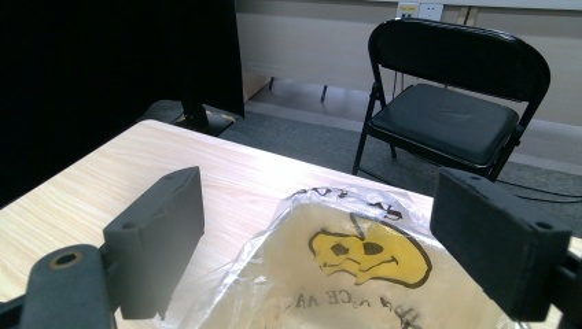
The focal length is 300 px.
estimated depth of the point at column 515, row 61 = 0.688 m.
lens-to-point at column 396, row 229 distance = 0.216 m.
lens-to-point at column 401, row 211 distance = 0.233 m.
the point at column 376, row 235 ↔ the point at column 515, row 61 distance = 0.717 m.
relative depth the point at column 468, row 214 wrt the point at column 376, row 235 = -0.140 m.
